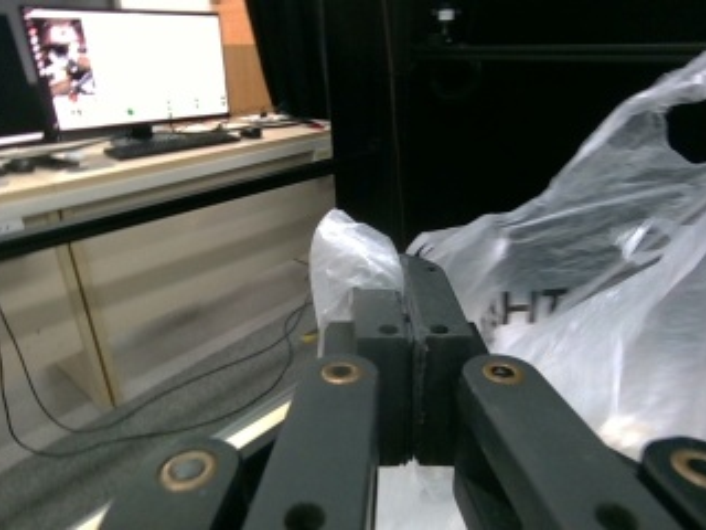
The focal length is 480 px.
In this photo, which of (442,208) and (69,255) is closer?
(69,255)

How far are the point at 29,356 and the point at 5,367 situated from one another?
60 millimetres

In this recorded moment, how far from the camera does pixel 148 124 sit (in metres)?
1.68

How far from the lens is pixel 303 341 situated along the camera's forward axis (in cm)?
190.2

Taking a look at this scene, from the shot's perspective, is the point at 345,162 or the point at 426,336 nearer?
the point at 426,336

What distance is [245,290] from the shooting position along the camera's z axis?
2.27 m

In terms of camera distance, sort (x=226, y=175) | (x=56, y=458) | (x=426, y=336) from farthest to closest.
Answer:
(x=226, y=175) > (x=56, y=458) > (x=426, y=336)

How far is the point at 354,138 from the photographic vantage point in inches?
59.80

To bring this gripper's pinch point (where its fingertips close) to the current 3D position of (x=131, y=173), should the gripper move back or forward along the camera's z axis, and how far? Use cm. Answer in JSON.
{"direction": "forward", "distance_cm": 124.4}

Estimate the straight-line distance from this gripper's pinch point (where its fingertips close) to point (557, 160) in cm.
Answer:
139.4

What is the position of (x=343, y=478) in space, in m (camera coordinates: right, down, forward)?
(-0.001, 0.023, 0.052)

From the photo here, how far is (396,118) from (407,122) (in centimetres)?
4.2

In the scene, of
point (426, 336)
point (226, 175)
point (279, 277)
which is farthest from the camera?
point (279, 277)

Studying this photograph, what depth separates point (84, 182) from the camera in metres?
1.26

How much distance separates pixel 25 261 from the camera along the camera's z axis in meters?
1.22

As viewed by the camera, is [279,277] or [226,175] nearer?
[226,175]

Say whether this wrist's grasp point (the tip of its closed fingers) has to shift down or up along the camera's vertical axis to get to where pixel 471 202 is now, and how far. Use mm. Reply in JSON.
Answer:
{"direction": "up", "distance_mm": 213}

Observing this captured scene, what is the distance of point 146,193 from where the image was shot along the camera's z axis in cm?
140.7

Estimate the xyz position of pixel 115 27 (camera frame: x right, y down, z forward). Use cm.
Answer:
(-75.7, -75.7, 151.2)

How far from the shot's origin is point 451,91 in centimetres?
150.1

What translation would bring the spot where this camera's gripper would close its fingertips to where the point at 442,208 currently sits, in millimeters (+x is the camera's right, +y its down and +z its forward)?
(298, -200, 1534)

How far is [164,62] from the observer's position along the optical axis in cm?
164.8

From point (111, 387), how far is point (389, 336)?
65.68 inches

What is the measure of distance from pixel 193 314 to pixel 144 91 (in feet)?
2.99

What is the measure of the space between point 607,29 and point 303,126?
1226 mm

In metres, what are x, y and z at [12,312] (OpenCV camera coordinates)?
(-0.883, 0.123, 1.223)

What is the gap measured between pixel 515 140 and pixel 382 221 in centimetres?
50.7
